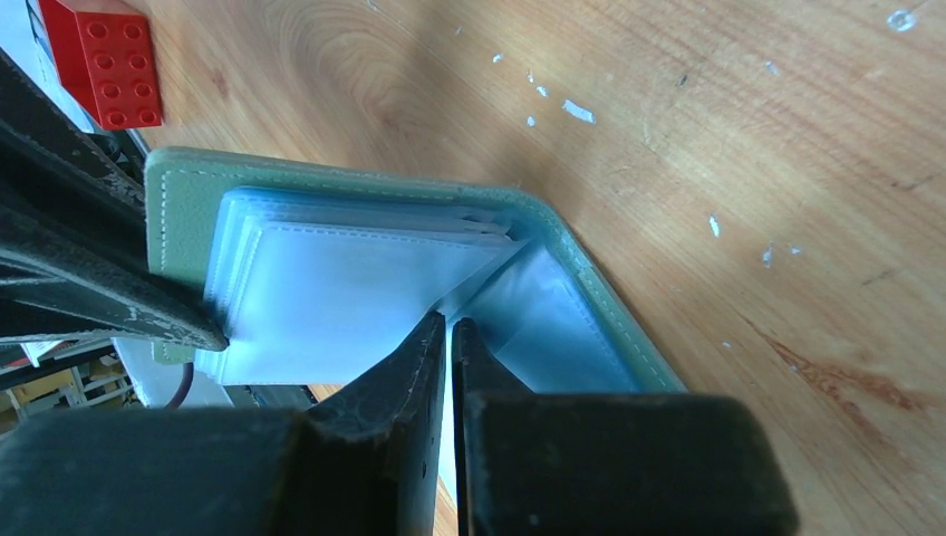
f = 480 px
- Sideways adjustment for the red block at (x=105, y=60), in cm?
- left: 20cm
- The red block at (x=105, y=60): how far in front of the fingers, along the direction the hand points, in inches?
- 7in
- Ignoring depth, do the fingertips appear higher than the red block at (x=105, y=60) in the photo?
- no
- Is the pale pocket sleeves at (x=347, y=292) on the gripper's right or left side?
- left
